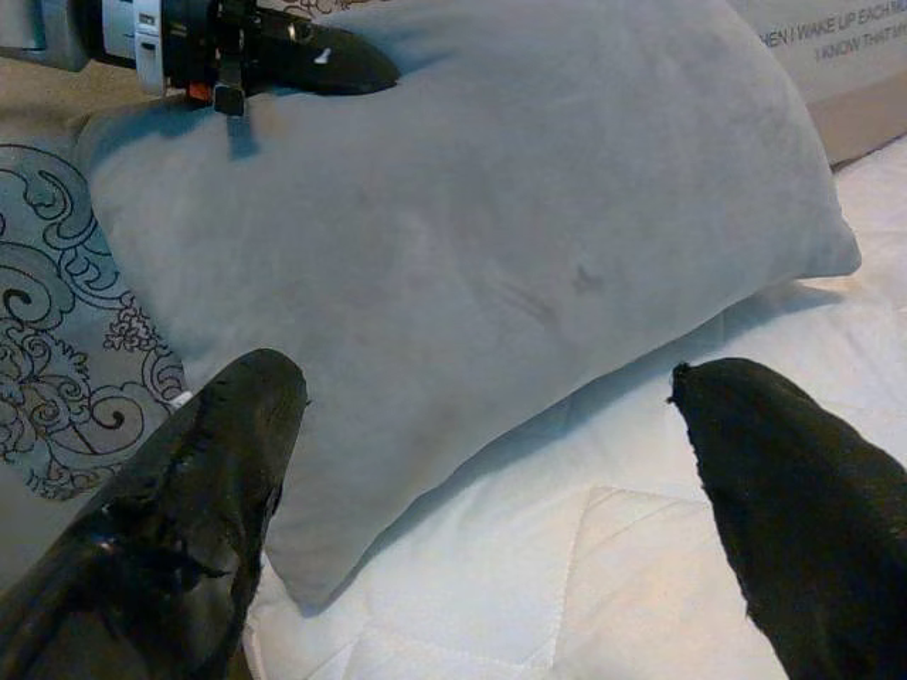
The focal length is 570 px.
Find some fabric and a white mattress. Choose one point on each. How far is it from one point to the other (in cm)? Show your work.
Fabric: pixel (461, 241), depth ≈ 24.1 cm
White mattress: pixel (564, 558), depth ≈ 24.8 cm
Difference across the image ≈ 14.5 cm
Depth difference = 24.8 − 24.1 = 0.7 cm
Total distance = √(difference across the image² + depth difference²) = √(14.5² + 0.7²) = 14.5 cm
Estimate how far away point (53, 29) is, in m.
0.224
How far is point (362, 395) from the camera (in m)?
0.232
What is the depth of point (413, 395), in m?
0.236
